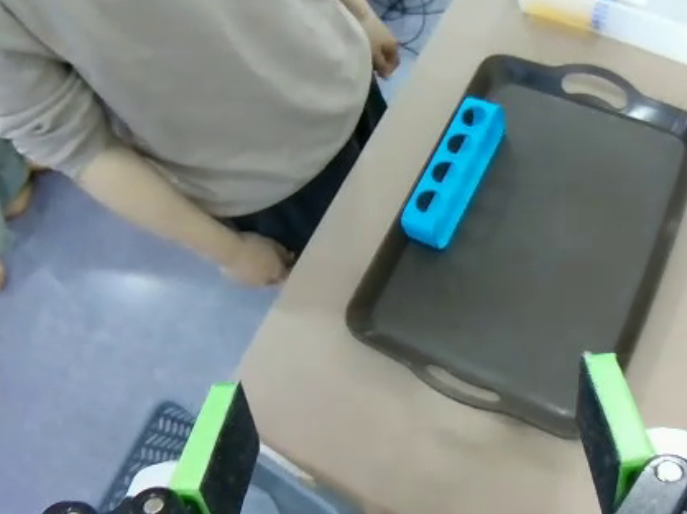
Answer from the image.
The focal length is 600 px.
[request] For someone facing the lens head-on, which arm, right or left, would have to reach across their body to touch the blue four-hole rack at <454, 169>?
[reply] Right.
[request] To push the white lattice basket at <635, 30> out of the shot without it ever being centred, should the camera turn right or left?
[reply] Left.
